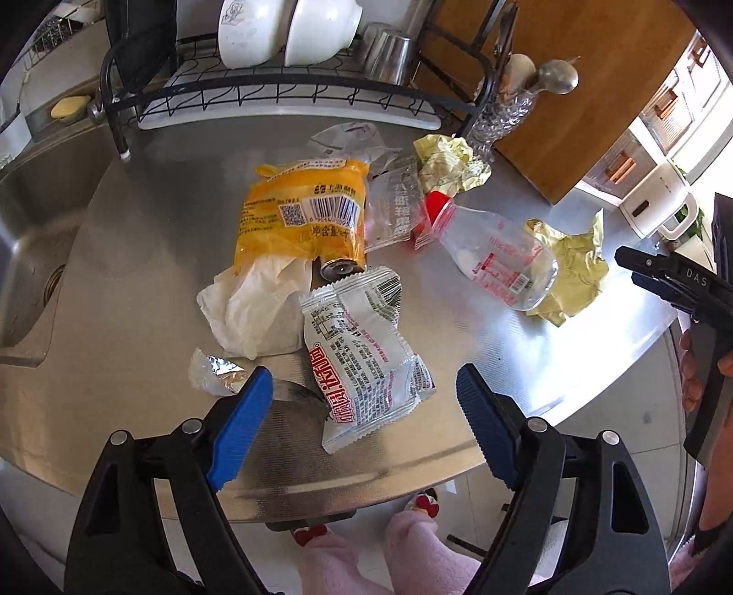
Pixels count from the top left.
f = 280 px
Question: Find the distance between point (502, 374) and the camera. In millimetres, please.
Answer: 202 mm

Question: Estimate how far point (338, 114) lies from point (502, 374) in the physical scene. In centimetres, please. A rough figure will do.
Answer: 30 cm

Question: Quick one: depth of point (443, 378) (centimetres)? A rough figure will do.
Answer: 19 cm

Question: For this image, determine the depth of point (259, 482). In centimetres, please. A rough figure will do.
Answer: 13 cm

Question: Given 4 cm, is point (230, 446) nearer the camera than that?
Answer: nope

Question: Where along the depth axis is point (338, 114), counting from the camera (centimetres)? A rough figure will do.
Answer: 26 cm

